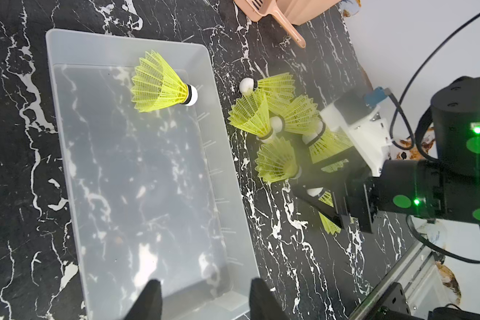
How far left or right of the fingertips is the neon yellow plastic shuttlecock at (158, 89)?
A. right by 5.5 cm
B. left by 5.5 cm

B. left by 5.5 cm

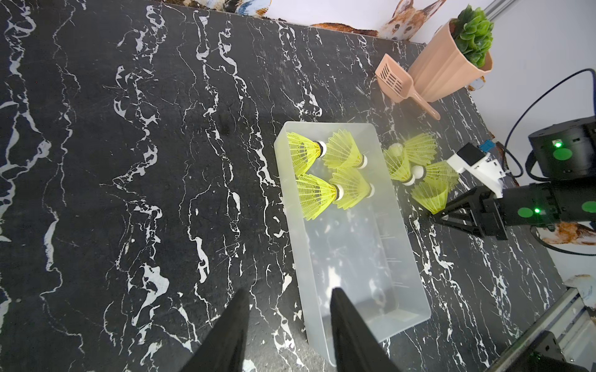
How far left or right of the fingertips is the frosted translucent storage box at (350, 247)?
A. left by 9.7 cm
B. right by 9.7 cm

B. right by 9.7 cm

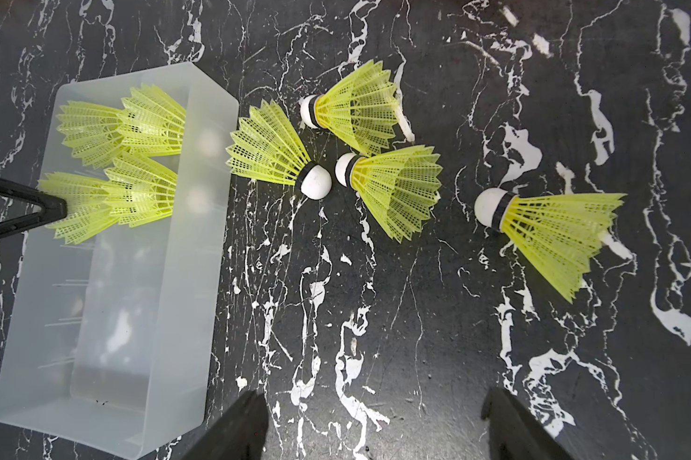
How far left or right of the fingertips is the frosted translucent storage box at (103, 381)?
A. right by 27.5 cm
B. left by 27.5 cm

B. left by 27.5 cm

